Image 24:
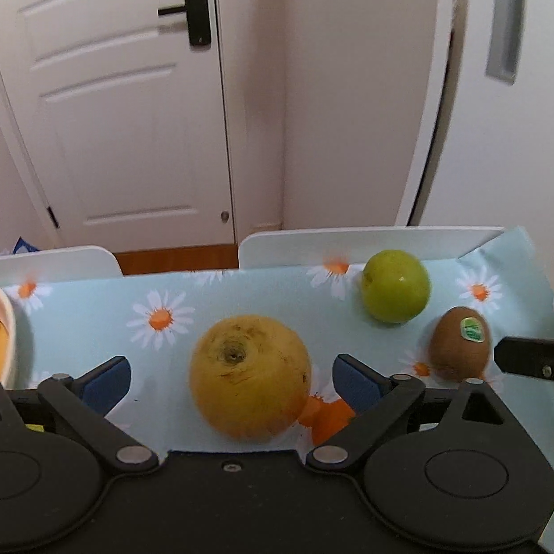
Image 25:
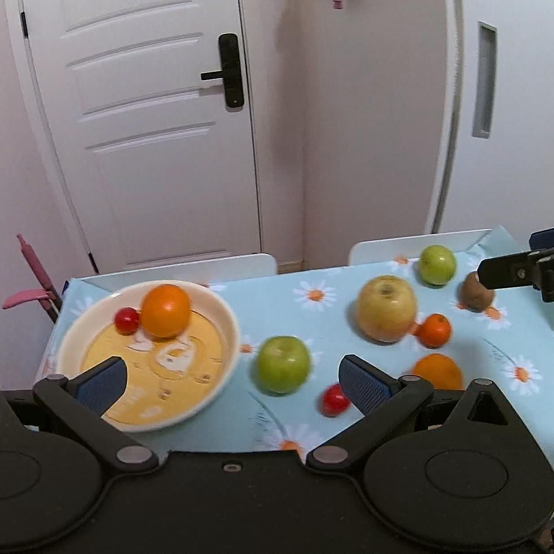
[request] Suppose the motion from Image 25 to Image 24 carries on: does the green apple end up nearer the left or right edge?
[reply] Right.
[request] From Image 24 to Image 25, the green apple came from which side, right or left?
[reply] Right.
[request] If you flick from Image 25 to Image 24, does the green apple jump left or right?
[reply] Right.
